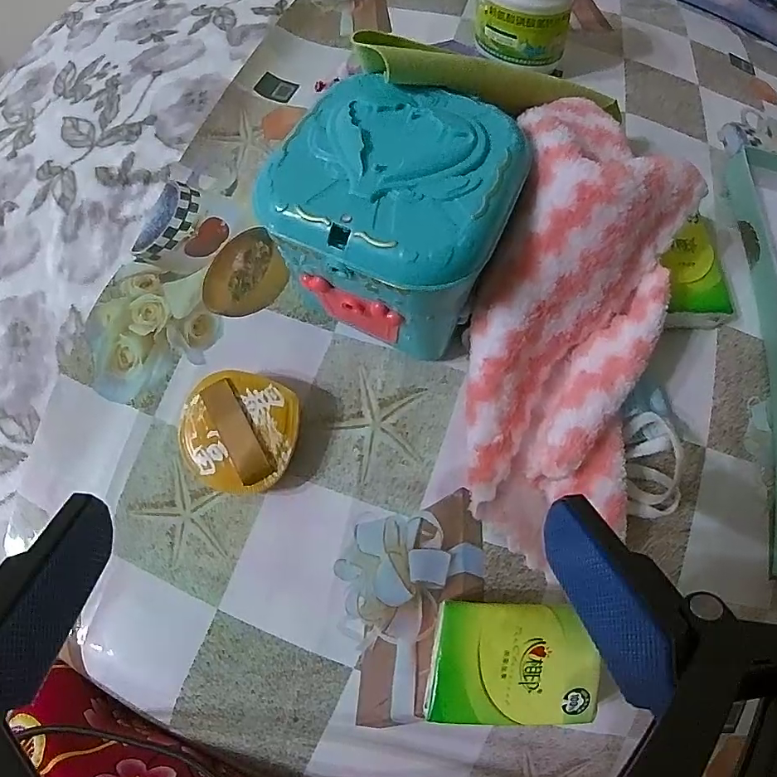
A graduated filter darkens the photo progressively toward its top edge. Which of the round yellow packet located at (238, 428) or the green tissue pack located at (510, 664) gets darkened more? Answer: The round yellow packet
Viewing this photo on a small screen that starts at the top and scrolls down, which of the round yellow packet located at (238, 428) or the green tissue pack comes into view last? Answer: The green tissue pack
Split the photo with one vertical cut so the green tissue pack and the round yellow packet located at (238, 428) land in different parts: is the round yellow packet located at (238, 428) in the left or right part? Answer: Left
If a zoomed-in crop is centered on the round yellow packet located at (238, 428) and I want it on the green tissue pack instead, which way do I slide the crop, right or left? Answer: Right
